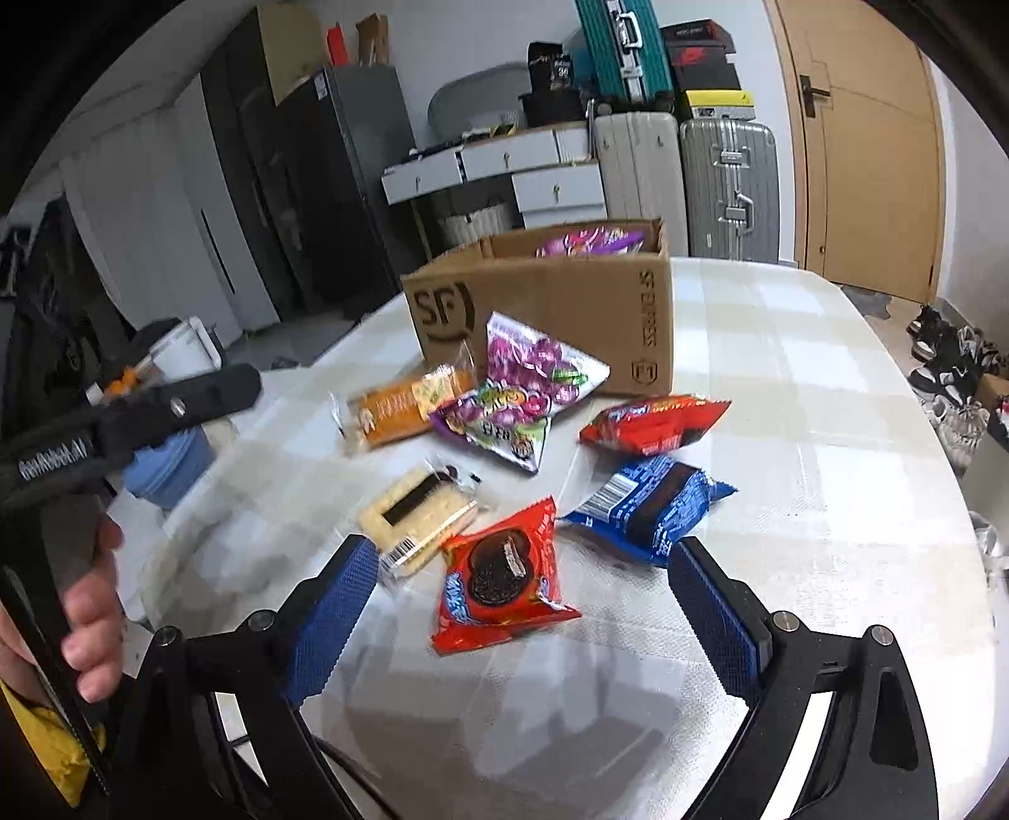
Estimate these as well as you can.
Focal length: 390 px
Query: Tell me how wide the red Oreo packet at (x=670, y=422) is.
Result: About 0.03 metres, judging by the image.
Query: In terms of distance to the camera, which is greater: the SF cardboard box at (x=607, y=306) or the red Oreo packet at (x=670, y=422)?
Result: The SF cardboard box is more distant.
